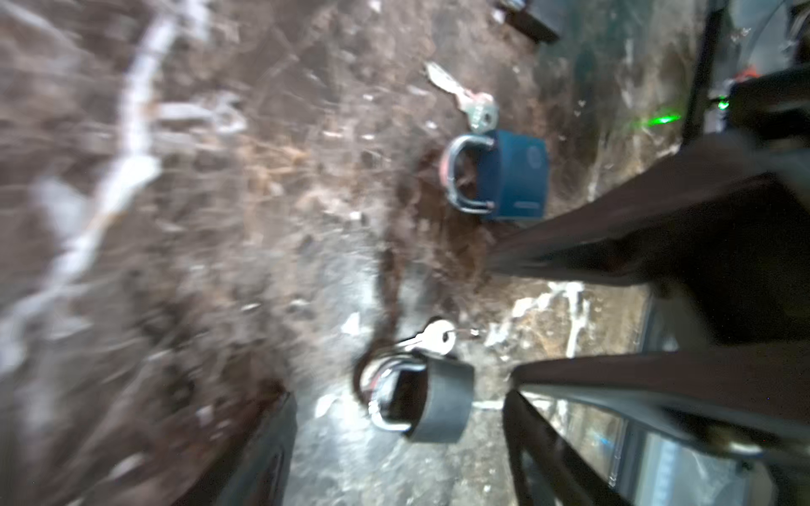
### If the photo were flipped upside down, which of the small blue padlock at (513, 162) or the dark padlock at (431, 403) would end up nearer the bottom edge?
The small blue padlock

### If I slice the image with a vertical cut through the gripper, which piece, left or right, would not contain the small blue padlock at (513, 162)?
Left

